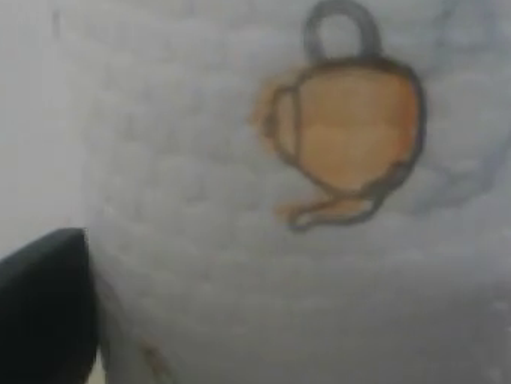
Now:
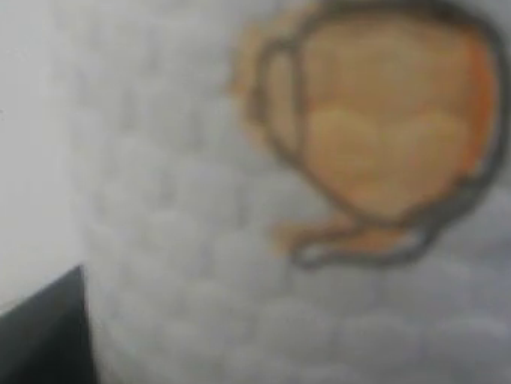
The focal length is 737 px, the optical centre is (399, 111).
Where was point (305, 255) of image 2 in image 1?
moved
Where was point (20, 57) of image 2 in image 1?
out of view
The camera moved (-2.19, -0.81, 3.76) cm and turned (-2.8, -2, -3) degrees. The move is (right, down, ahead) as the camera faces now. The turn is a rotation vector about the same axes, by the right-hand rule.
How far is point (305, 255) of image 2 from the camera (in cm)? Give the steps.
Match in image 1: it moved, so can't triangulate
Estimated depth ≈ 5.9 cm
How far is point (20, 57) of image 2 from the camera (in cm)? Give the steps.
Match in image 1: out of view, so can't triangulate
Estimated depth ≈ 30.7 cm
